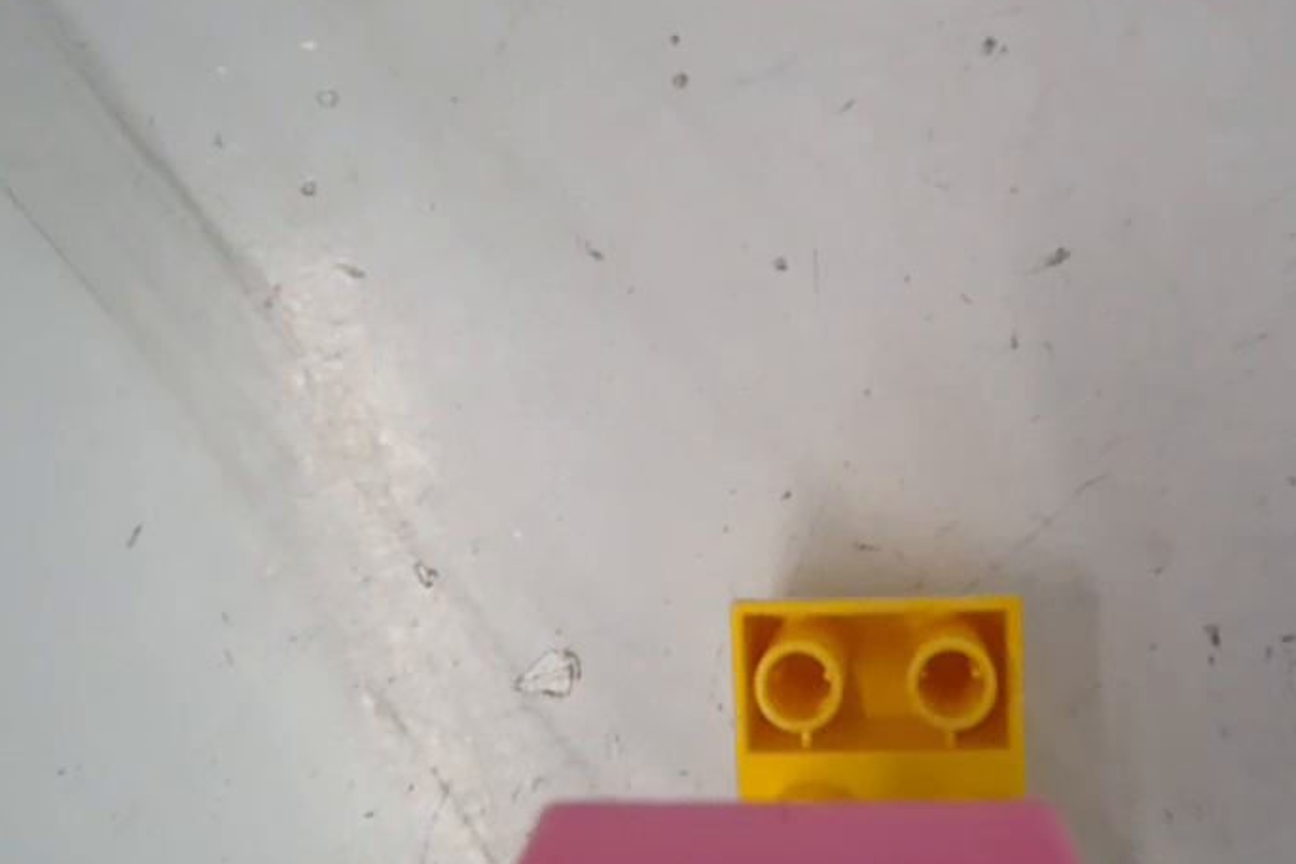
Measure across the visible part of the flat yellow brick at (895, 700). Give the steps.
Actual span ≈ 3.1 cm
Edges: (736, 703), (1024, 698)
Span in pixels = sqrt((1024 - 736)^2 + (703 - 698)^2) = 288 px
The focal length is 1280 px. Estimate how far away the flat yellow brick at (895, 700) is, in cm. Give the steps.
Depth = focal length * actual span / span in pixels = 1280 * 3.1 / 288 = 13.8 cm
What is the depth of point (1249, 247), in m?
0.147
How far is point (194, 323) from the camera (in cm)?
16.1
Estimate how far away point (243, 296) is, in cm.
16.0
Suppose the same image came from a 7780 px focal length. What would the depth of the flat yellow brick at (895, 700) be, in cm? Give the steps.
Depth = focal length * actual span / span in pixels = 7780 * 3.1 / 288 = 83.7 cm
